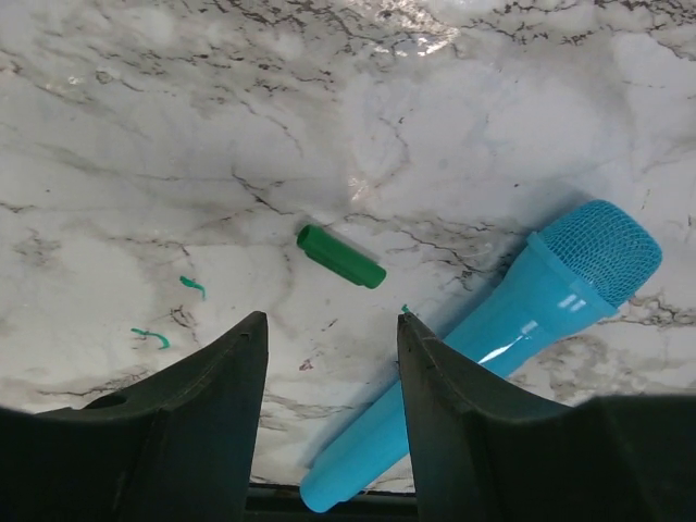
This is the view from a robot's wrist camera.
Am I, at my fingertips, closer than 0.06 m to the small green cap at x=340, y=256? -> yep
